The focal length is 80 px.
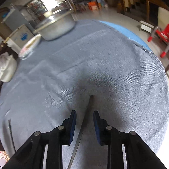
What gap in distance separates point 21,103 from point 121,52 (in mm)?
336

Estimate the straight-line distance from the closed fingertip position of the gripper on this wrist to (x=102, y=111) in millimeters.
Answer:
32

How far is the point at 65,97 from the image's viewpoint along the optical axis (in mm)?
162

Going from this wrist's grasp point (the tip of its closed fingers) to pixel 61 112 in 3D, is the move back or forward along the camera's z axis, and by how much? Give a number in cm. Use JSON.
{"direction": "forward", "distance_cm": 2.6}

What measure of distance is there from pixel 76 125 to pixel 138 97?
0.13 metres

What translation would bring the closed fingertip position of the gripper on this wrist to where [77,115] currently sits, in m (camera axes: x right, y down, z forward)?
(-0.013, 0.009, 0.014)

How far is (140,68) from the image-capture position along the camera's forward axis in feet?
0.46

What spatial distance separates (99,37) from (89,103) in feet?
0.67

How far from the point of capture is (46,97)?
17.9 cm

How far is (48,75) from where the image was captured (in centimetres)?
21.0

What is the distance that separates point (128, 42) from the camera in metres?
0.18

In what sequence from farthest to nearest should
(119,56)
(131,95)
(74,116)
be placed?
(119,56)
(131,95)
(74,116)

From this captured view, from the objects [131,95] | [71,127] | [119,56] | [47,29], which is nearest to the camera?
[71,127]

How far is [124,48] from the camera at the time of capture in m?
0.18

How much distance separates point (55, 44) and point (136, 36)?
29.6cm

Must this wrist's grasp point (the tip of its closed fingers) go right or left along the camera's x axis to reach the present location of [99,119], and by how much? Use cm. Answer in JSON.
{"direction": "right", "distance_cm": 1.9}

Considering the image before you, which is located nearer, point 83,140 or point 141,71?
point 83,140

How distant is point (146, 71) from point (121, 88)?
7.4 cm

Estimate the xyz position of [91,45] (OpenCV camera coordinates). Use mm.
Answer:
(20, -113, 212)

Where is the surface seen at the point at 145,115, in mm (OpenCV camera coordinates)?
(109, 52, 103)

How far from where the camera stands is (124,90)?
0.14m

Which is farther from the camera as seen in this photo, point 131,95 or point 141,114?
point 131,95

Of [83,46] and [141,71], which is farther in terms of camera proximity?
[83,46]

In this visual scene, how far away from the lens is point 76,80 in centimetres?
17.2

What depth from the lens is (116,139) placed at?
2.21 inches

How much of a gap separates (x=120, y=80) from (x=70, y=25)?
1.027 feet

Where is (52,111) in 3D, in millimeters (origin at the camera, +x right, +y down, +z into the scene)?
(-70, 57, 158)
